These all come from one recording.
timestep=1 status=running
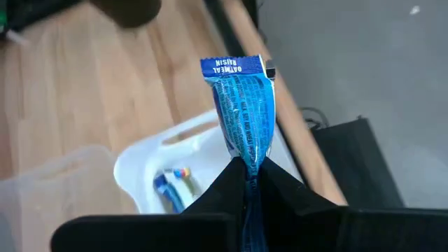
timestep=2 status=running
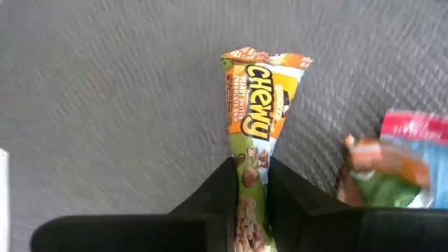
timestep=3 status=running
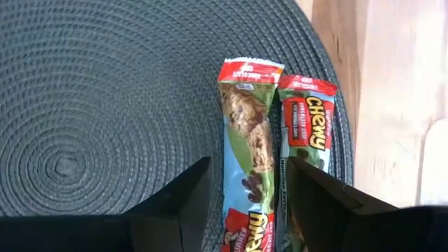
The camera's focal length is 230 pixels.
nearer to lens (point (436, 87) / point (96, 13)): point (96, 13)
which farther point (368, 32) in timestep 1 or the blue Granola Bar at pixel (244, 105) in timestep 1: point (368, 32) in timestep 1
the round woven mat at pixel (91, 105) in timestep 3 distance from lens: 5.4 inches
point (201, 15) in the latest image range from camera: 6.0 inches
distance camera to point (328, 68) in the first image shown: 44.8 inches
